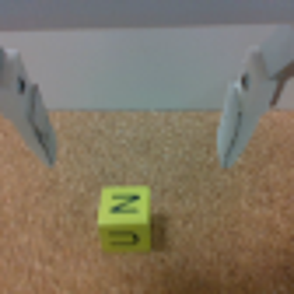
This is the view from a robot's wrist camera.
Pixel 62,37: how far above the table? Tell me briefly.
It's 7.8 centimetres up.
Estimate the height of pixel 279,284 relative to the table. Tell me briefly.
It's 0.0 centimetres up.
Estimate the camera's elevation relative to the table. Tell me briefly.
The camera is at 23.9 centimetres.
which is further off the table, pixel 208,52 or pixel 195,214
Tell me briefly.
It's pixel 208,52.
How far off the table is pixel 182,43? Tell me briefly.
Its height is 7.2 centimetres.
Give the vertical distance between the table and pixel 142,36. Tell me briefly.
Its height is 7.9 centimetres.
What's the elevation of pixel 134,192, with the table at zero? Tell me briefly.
Its height is 3.5 centimetres.
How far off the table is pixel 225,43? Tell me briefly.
Its height is 7.1 centimetres.
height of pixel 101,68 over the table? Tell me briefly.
Its height is 4.6 centimetres.
